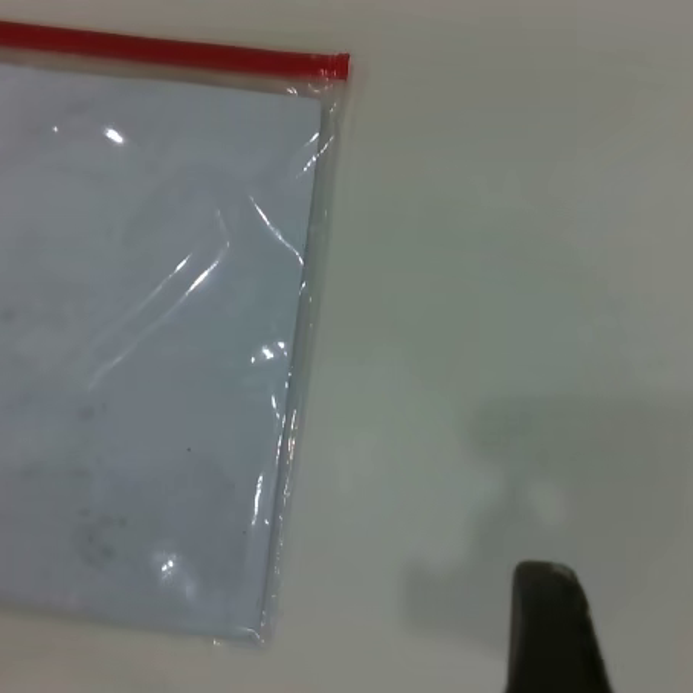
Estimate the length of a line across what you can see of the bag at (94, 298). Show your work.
Real size ≈ 23.6 cm
Edges: (62, 613), (122, 36)
Size in pixels = √((122 - 62)² + (613 - 36)²) = 580 px
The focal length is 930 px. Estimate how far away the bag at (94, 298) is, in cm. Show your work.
Depth = focal length · real size / size in pixels = 930 · 23.6 / 580 = 37.8 cm
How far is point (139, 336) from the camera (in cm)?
37.7
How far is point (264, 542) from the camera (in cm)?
36.8
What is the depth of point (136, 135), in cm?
38.5
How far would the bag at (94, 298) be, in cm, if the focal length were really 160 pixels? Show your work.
Depth = focal length · real size / size in pixels = 160 · 23.6 / 580 = 6.5 cm
